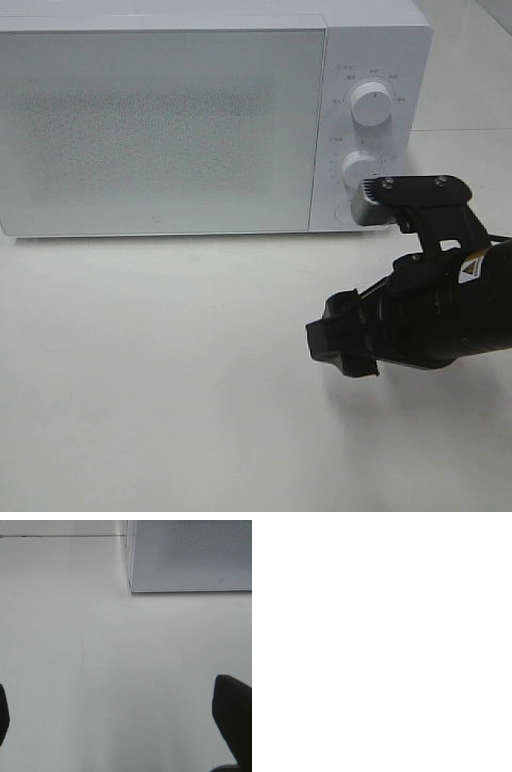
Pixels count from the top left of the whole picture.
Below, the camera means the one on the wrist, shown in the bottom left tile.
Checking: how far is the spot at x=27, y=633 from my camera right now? ~48.4 cm
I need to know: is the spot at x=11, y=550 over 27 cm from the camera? Yes
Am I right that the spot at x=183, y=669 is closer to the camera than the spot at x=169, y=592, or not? Yes
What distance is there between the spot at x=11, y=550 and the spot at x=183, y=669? ~54.8 cm
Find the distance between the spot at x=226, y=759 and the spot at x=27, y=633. ~38.2 cm
